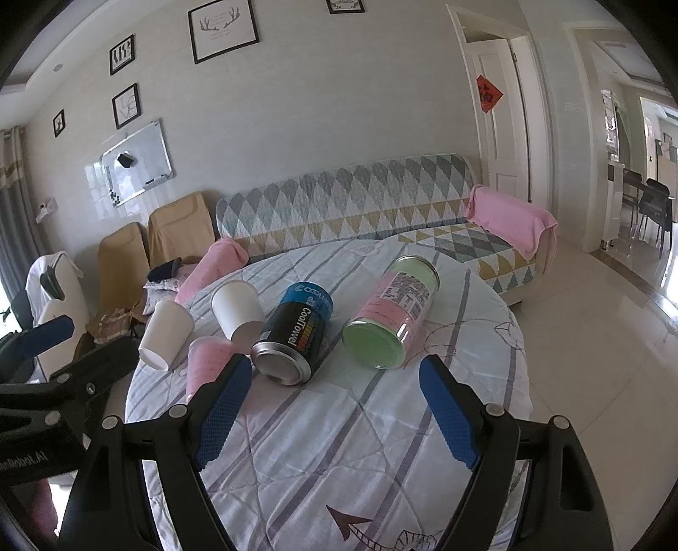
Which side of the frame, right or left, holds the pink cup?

Left.

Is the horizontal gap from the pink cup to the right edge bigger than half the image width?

Yes.

